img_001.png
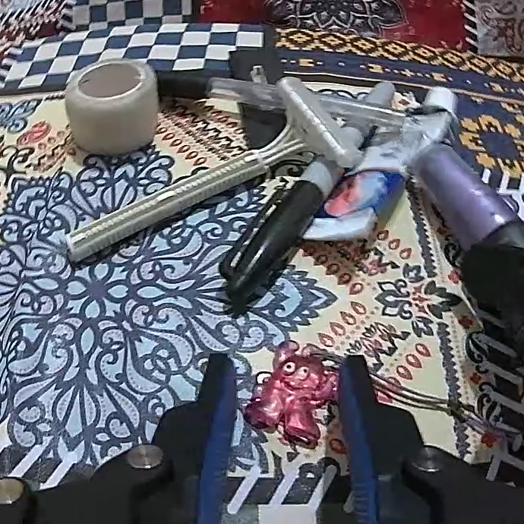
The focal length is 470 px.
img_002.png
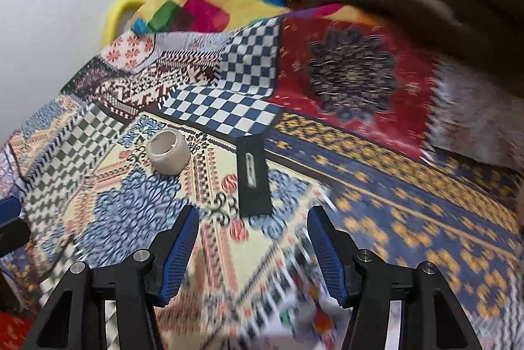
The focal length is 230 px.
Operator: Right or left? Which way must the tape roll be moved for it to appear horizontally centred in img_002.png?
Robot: Right.
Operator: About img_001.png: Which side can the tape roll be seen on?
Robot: Left.
